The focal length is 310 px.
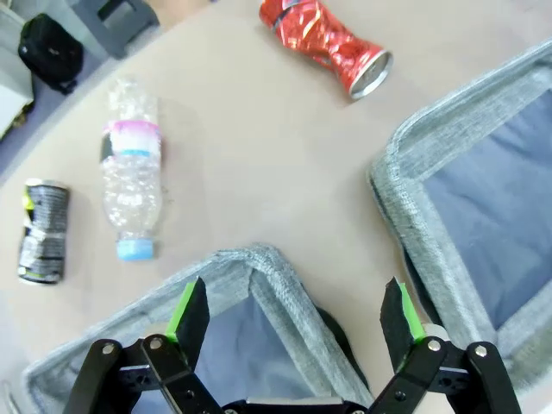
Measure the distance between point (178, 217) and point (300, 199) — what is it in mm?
112

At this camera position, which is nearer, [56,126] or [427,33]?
[427,33]

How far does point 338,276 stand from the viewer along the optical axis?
0.25m

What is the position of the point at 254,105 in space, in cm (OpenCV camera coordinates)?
(-2.2, -9.7, 27.7)

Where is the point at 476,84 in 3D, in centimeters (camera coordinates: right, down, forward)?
(13.1, -8.5, 16.8)

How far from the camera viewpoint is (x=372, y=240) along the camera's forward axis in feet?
0.82

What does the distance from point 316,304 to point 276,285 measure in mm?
84

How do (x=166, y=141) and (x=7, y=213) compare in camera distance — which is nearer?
(x=166, y=141)

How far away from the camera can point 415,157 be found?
24.2cm

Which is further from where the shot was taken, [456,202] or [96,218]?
[96,218]

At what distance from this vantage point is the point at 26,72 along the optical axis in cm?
140.1

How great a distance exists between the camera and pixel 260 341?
248 mm

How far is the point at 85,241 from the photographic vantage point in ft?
0.96

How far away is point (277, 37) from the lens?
0.924 feet

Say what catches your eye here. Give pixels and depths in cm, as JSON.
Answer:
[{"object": "dark can", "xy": [42, 231], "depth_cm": 25.9}]

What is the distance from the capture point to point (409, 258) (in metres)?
0.23

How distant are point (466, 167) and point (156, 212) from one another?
28.2 centimetres

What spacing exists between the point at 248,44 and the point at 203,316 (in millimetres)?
264
